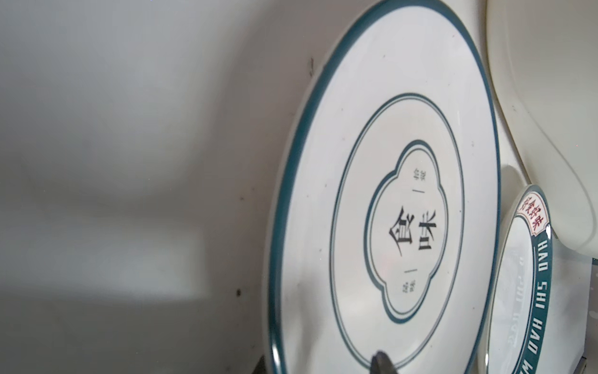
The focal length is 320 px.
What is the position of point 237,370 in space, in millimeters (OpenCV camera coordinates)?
(-18, 51, 98)

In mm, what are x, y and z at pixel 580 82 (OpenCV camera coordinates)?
(162, -56, 173)

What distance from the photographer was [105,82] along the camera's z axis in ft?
0.219

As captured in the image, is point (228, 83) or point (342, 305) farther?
point (342, 305)

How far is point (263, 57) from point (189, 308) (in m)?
0.065

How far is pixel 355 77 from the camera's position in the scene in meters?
0.104

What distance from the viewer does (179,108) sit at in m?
0.076

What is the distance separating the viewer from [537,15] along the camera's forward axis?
171mm

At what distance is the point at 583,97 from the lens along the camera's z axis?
7.01 inches

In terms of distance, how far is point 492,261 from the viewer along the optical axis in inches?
8.41

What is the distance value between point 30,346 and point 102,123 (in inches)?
1.64

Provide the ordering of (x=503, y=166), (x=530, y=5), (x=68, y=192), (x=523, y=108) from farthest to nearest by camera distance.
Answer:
(x=503, y=166) → (x=523, y=108) → (x=530, y=5) → (x=68, y=192)

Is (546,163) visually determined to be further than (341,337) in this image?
Yes

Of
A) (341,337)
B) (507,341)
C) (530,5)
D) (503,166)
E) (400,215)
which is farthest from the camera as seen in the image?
(507,341)

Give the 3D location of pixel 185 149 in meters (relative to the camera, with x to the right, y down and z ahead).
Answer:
(-0.026, -0.008, 0.078)

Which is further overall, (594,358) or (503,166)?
(594,358)

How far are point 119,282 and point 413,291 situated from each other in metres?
0.130

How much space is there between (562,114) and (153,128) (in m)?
0.242

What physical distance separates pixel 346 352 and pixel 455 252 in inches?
3.88

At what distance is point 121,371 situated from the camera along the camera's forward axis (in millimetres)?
77

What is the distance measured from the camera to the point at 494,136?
0.198 m

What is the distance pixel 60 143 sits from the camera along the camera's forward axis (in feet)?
0.209

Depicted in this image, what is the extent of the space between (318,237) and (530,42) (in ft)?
0.581
